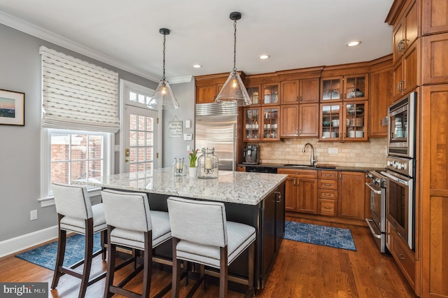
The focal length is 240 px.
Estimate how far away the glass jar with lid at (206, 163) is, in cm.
244.9
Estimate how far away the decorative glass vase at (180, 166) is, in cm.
264.3
